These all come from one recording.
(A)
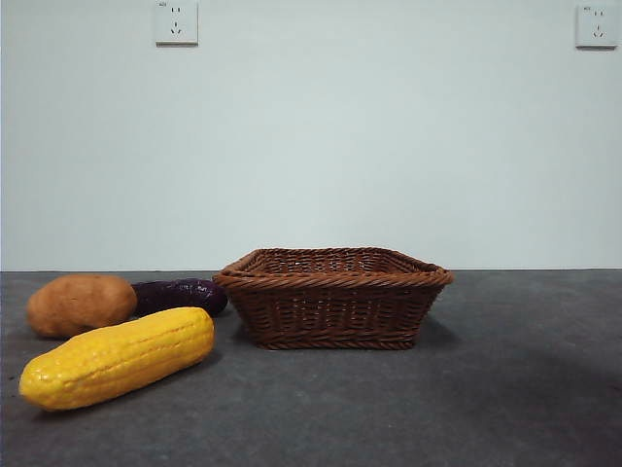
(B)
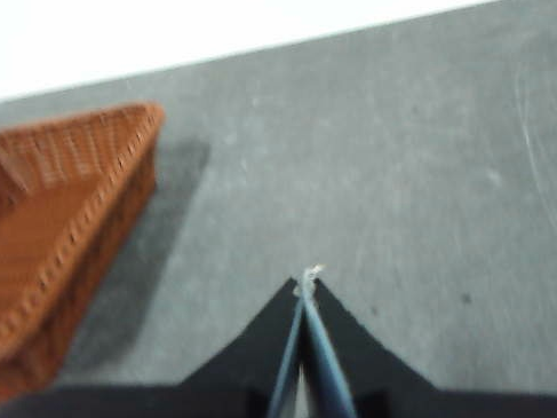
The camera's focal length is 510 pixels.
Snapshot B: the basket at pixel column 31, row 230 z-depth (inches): 18.0
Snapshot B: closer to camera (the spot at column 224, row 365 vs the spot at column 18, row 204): spot at column 224, row 365
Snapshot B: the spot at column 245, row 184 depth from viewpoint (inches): 17.6
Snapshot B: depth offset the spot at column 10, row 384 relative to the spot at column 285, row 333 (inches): 7.8
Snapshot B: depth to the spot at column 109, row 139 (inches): 19.2
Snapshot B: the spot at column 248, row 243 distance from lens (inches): 15.0
